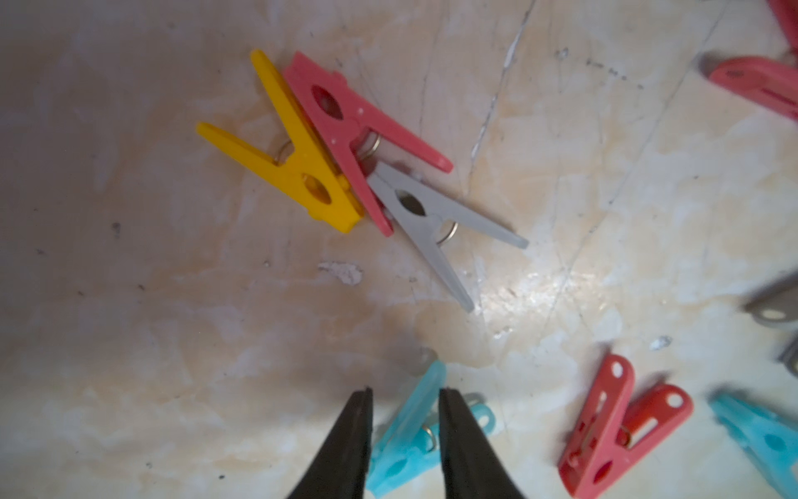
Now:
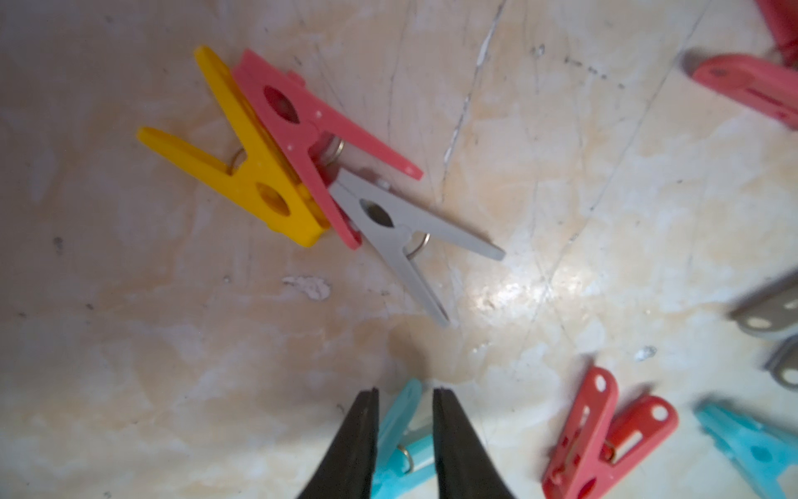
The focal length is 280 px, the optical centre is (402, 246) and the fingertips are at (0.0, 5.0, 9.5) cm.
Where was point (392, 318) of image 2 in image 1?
[418, 304]
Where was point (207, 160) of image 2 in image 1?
[255, 152]
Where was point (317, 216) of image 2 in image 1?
[355, 204]
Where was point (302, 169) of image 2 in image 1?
[343, 161]
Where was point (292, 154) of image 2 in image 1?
[335, 147]
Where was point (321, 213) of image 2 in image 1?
[358, 202]
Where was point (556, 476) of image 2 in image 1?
[573, 459]
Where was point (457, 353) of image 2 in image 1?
[479, 338]
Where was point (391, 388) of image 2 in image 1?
[415, 371]
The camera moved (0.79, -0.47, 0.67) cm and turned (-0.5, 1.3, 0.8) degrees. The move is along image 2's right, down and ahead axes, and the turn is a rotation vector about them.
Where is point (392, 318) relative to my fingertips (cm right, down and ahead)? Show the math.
Match in image 1: (418, 304)
Lens distortion: small
With the camera's turn undone = (418, 304) rotated by (0.5, -1.3, -0.8) degrees = (412, 301)
Disparity in x = 412 - 392 = 20 px
Pixels from centre = 412 - 402 = 10 px
Depth = (focal length * move right - pixels from centre * move ahead) / disparity = (280 * 0.79 - 10 * 0.67) / 20 = (221.2 - 6.7) / 20 = 214.5 / 20 = 10.7 cm
Right of the camera ≈ -0.4 cm
Down from the camera ≈ 2.6 cm
From the fingertips = (right, down, depth) - fingertips = (-0.4, 2.6, 10.7) - (0.0, 5.0, 9.5) = (-0.4, -2.4, 1.2) cm
Between the fingers? no
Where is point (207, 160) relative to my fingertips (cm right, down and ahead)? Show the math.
Match in image 1: (255, 152)
Lens distortion: small
With the camera's turn undone = (255, 152) rotated by (0.5, -1.3, -0.8) degrees = (245, 150)
Disparity in x = 245 - 207 = 38 px
Pixels from centre = 245 - 402 = -157 px
Depth = (focal length * move right - pixels from centre * move ahead) / disparity = (280 * 0.79 - (-157) * 0.67) / 38 = (221.2 - (-105.19)) / 38 = 326.39 / 38 = 8.6 cm
Right of the camera = (x - centre x) * depth / focal length = (207 - 402) * 8.6 / 280 = -6.0 cm
Down from the camera = (y - centre y) * depth / focal length = (160 - 246) * 8.6 / 280 = -2.6 cm
From the fingertips = (right, down, depth) - fingertips = (-6.0, -2.6, 8.6) - (0.0, 5.0, 9.5) = (-6.0, -7.6, -0.9) cm
Between the fingers? no
